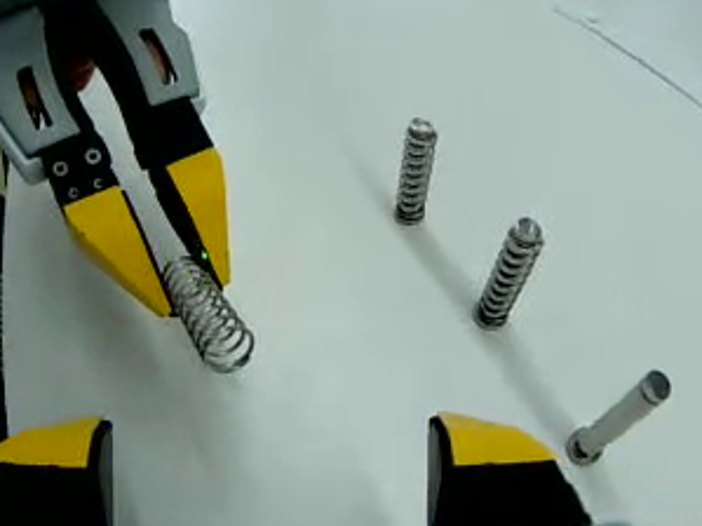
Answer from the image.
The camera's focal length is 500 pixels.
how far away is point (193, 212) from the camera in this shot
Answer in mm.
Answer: Somewhere near 164 mm.
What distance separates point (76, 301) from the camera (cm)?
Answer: 22.3 cm or so.
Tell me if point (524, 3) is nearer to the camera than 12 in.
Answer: No
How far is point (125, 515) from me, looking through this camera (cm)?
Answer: Maybe 16.2 cm.
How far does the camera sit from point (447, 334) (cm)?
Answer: Point (447, 334) sits about 22.7 cm away.
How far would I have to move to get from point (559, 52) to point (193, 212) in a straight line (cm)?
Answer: approx 41.0 cm
